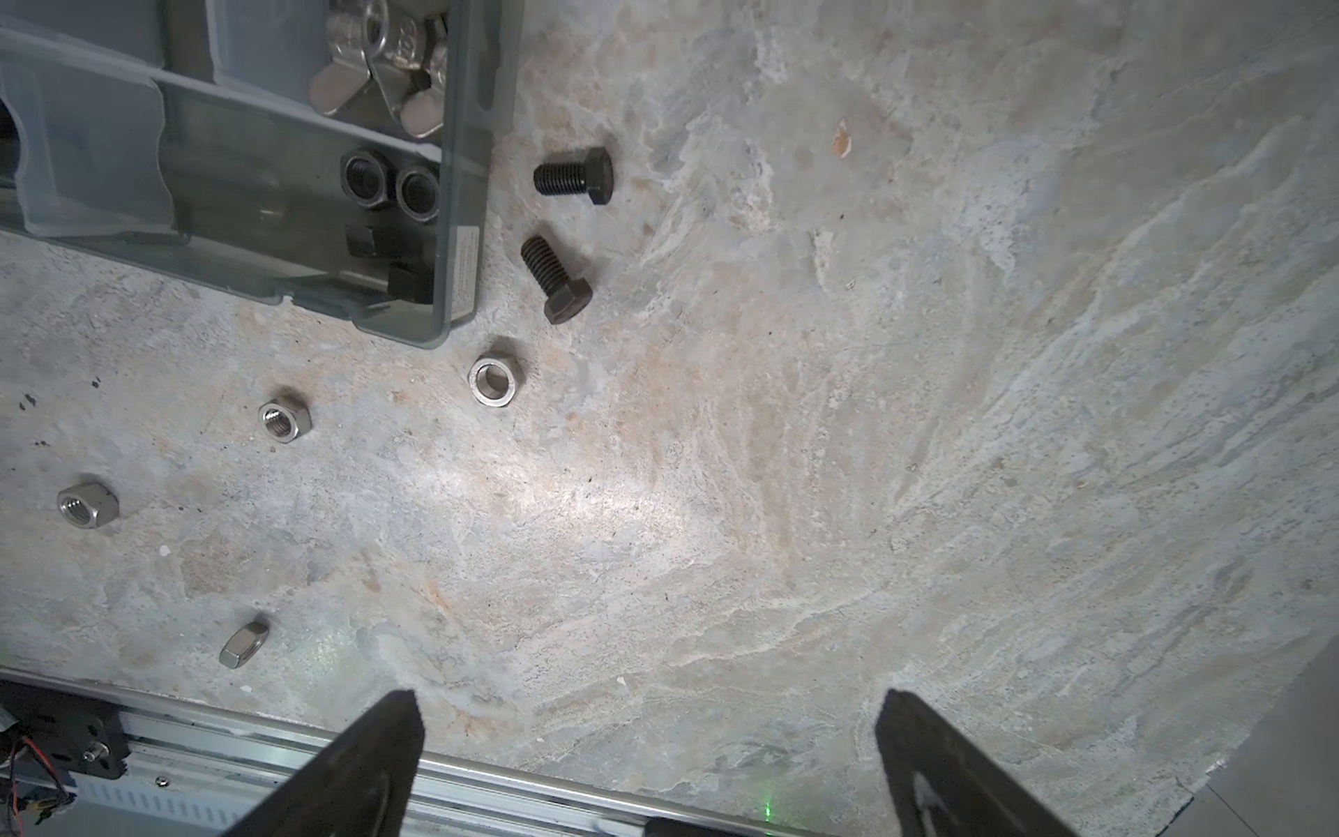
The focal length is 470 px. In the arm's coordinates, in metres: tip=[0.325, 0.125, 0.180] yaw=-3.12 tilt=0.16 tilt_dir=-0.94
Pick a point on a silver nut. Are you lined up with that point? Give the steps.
Silver nut: pixel (100, 507)
Spot straight below the gripper: (668, 441)
Error right in the image ≈ -0.344 m
Error up in the image ≈ -0.044 m
Image right, in the arm's axes = (cos(yaw), sin(yaw)) = (cos(-3.12), sin(-3.12)) = (-1.000, -0.022)
Image up, in the arm's axes = (-sin(yaw), cos(yaw)) = (0.022, -1.000)
Move = error right × image right + error up × image up = -0.344 × (-1.000, -0.022) + (-0.044) × (0.022, -1.000) = (0.343, 0.052) m
New position = tip + move = (0.325, 0.125) + (0.343, 0.052) = (0.668, 0.177) m
Length of the move = √(0.343² + 0.052²) = 0.347 m
Lined up (within 0.02 m)? 0.347 ≥ 0.02, so no
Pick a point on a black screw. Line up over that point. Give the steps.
Black screw: pixel (569, 291)
Spot straight below the gripper: (668, 441)
Error right in the image ≈ -0.043 m
Error up in the image ≈ 0.073 m
Image right, in the arm's axes = (cos(yaw), sin(yaw)) = (cos(-3.12), sin(-3.12)) = (-1.000, -0.022)
Image up, in the arm's axes = (-sin(yaw), cos(yaw)) = (0.022, -1.000)
Move = error right × image right + error up × image up = -0.043 × (-1.000, -0.022) + 0.073 × (0.022, -1.000) = (0.045, -0.072) m
New position = tip + move = (0.325, 0.125) + (0.045, -0.072) = (0.370, 0.053) m
Length of the move = √(0.045² + (-0.072)²) = 0.085 m
Already lined up (within 0.02 m)? 0.085 ≥ 0.02, so no
